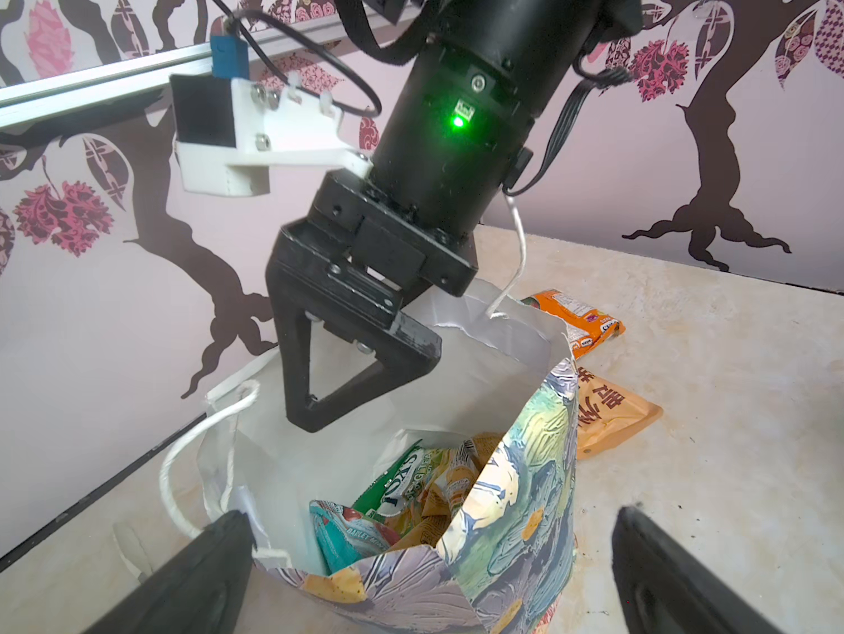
### Would moving the gripper 50 centimeters in its pointing direction leave it still before the yellow snack near (x=616, y=412)?
A) Yes B) No
B

### Which way, and how far, should the hand shift sideways to be centered on the yellow snack near (x=616, y=412)?
A) 21.6 centimeters to the left B) 21.6 centimeters to the right
B

